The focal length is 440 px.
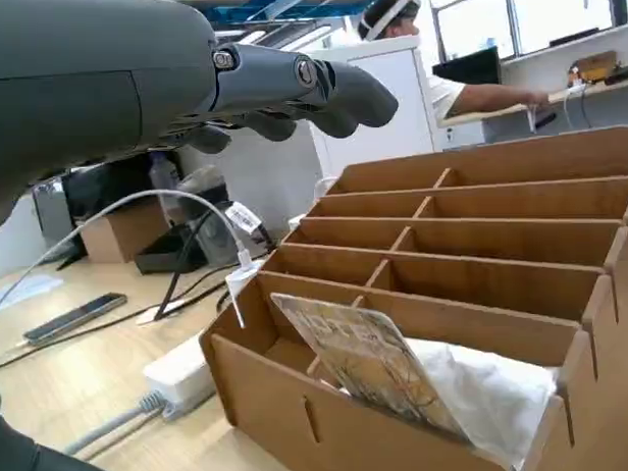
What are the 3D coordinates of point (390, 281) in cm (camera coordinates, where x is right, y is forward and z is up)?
(3.8, 22.5, -2.4)

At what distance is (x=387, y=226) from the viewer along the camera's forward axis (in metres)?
0.246

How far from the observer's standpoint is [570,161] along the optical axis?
21.2cm

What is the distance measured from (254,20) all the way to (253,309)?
12.285ft

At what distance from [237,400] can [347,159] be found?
32.2cm

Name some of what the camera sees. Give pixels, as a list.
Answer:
- box (474, 295)
- patterned card (371, 364)

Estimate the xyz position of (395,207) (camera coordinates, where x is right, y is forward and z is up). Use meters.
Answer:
(0.047, 0.264, 0.017)

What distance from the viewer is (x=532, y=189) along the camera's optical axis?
208 millimetres

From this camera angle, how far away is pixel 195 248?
0.692m

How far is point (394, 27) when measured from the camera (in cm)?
133.0

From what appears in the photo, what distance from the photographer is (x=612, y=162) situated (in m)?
0.200

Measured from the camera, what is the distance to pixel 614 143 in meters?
0.197

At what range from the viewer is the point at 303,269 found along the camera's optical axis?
275mm
